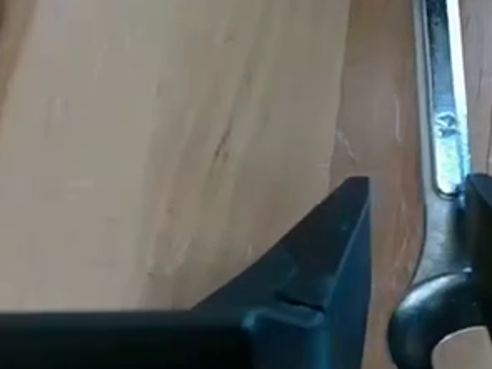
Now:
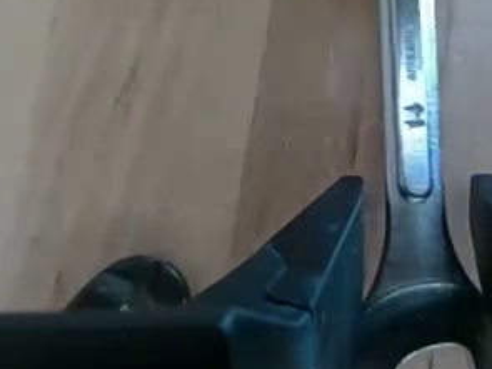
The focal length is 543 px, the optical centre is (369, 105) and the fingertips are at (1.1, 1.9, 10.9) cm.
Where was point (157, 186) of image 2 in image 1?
[254, 222]
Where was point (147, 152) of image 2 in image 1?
[244, 195]
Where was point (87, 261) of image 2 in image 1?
[196, 289]
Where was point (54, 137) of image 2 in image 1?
[164, 186]
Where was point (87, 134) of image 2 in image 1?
[192, 182]
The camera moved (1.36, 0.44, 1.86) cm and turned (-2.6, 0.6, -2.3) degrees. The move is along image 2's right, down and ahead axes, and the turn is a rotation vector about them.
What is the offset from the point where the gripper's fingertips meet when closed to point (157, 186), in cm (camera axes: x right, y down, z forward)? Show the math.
Same point in image 1: (254, 222)
Lens distortion: small
With the camera's turn undone = (254, 222) rotated by (2.6, -0.6, 2.3) degrees = (245, 192)
Parallax in x = 245 − 157 = 88 px
Pixels from centre = 245 − 369 = -124 px
Depth = (focal length × move right − pixels from centre × move ahead) / parallax = (543 × 1.36 − (-124) × 1.86) / 88 = (738.48 − (-230.64)) / 88 = 969.12 / 88 = 11.0 cm
Right of the camera = (x − centre x) × depth / focal length = (157 − 369) × 11.0 / 543 = -4.3 cm
Down from the camera = (y − centre y) × depth / focal length = (186 − 105) × 11.0 / 543 = 1.6 cm
Offset = (right, down, depth) − fingertips = (-4.3, 1.6, 11.0) − (1.1, 1.9, 10.9) = (-5.4, -0.3, 0.1) cm
Is that point where the fingertips would close? no
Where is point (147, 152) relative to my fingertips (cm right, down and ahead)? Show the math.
Same point in image 1: (244, 195)
Lens distortion: small
With the camera's turn undone = (244, 195) rotated by (2.6, -0.6, 2.3) degrees = (236, 165)
Parallax in x = 236 − 147 = 89 px
Pixels from centre = 236 − 369 = -133 px
Depth = (focal length × move right − pixels from centre × move ahead) / parallax = (543 × 1.36 − (-133) × 1.86) / 89 = (738.48 − (-247.38)) / 89 = 985.86 / 89 = 11.1 cm
Right of the camera = (x − centre x) × depth / focal length = (147 − 369) × 11.1 / 543 = -4.5 cm
Down from the camera = (y − centre y) × depth / focal length = (152 − 105) × 11.1 / 543 = 1.0 cm
Offset = (right, down, depth) − fingertips = (-4.5, 1.0, 11.1) − (1.1, 1.9, 10.9) = (-5.6, -0.9, 0.2) cm
Is that point where the fingertips would close? no
